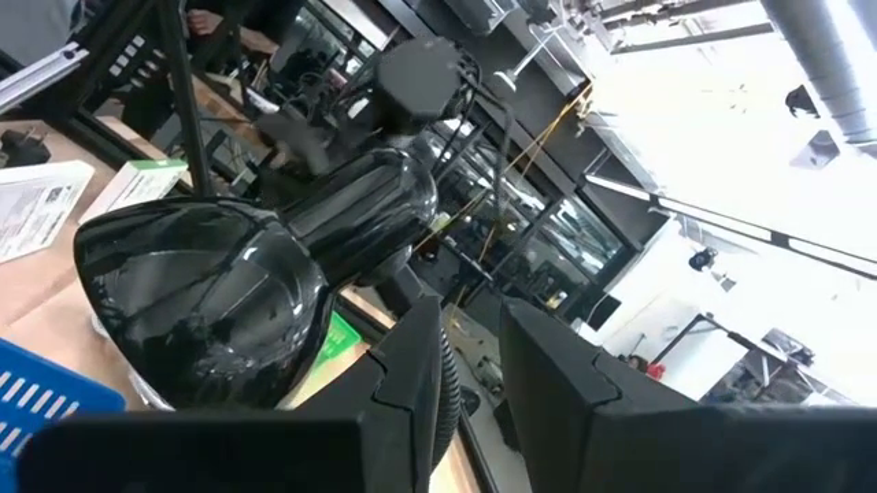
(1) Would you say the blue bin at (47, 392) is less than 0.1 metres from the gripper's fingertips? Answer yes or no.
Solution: No.
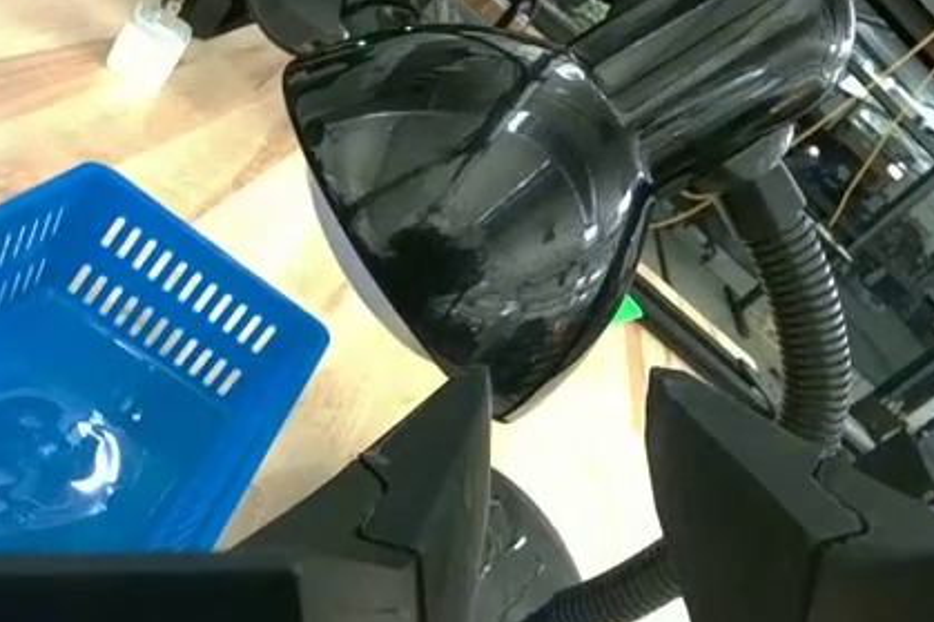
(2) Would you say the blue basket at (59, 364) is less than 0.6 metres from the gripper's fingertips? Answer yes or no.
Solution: Yes.
